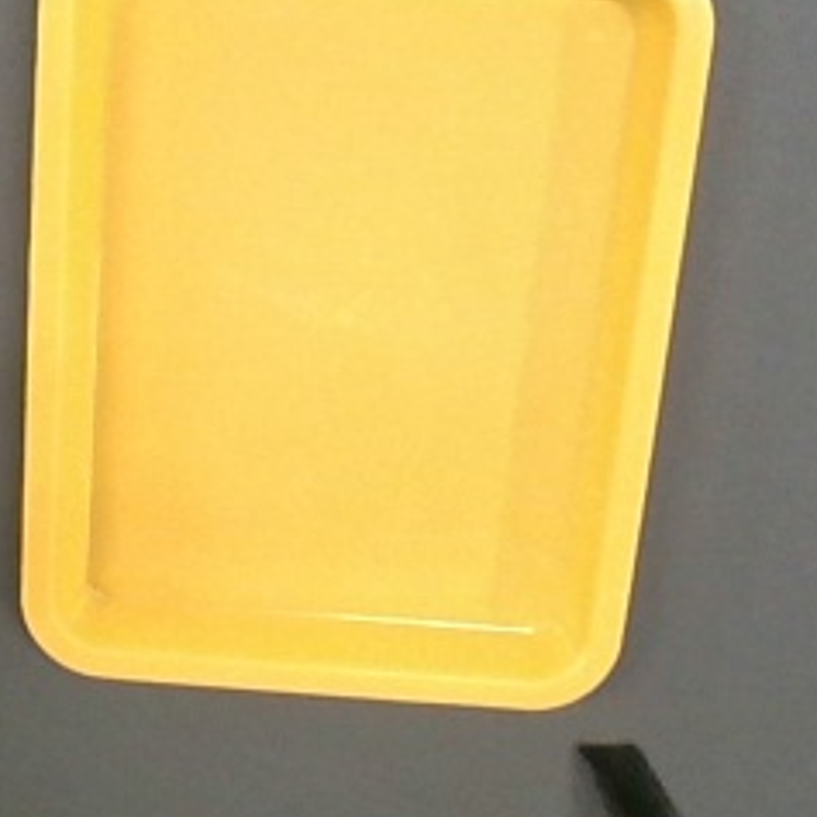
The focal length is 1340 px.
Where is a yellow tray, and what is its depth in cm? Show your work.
Pixel: (367, 163)
Edge pixels: (33, 282), (666, 330)
Span in pixels = sqrt((666 - 33)^2 + (330 - 282)^2) = 635 px
Real span: about 26.4 cm
Distance = focal length * real span / span in pixels = 1340 * 26.4 / 635 = 55.7 cm
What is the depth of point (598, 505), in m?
0.58
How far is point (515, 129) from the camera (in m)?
0.56
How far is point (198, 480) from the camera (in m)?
0.60
